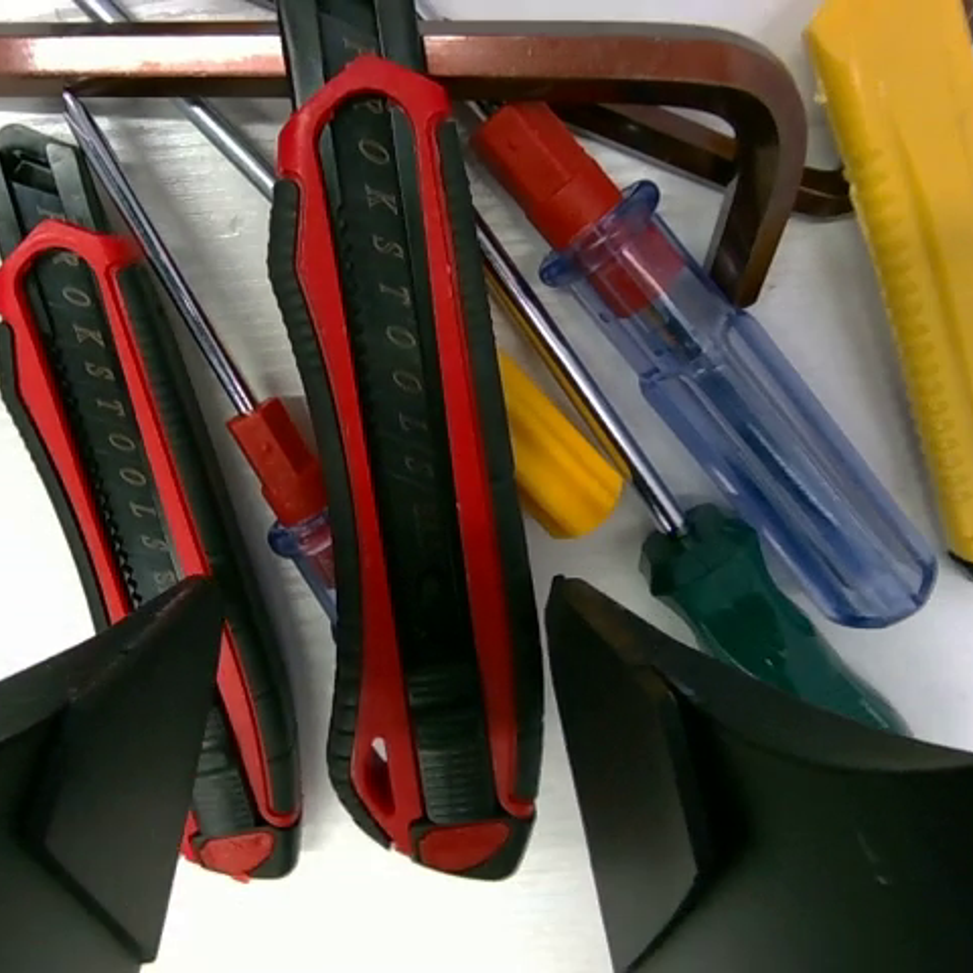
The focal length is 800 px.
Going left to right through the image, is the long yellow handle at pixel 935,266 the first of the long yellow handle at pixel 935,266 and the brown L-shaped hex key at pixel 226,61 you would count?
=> no
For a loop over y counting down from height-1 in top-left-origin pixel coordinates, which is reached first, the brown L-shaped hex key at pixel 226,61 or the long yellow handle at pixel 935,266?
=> the long yellow handle
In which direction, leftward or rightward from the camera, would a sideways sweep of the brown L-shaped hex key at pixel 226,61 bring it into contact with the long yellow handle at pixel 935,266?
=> rightward
